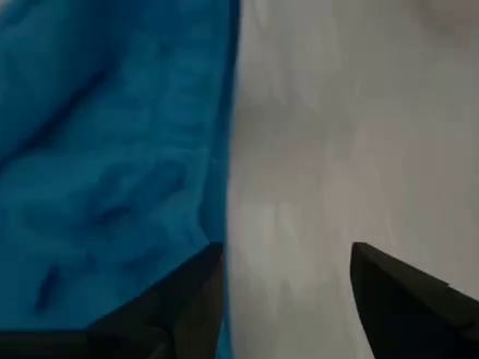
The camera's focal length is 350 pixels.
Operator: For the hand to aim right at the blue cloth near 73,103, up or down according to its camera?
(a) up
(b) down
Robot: a
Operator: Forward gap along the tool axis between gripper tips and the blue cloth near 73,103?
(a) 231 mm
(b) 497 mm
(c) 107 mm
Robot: c
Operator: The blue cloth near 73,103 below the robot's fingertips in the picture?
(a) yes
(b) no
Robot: b
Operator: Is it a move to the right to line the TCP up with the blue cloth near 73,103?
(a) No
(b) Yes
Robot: a
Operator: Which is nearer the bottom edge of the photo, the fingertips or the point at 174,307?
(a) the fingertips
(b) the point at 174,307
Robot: b
